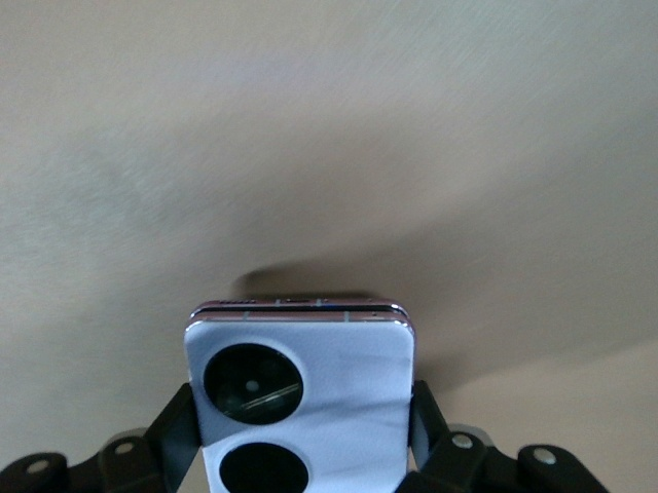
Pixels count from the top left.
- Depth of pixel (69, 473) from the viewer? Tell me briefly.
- From where the picture was taken, pixel (69, 473) is about 103 millimetres away.
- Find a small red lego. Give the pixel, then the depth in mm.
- I can't spot any small red lego.
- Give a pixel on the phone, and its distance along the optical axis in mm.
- (300, 395), 130 millimetres
